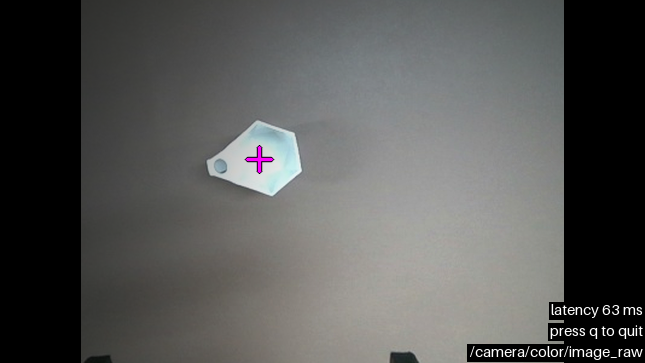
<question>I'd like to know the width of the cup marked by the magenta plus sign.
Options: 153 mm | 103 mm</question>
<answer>103 mm</answer>
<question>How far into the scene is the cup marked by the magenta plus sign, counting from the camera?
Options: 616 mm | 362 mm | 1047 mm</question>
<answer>616 mm</answer>
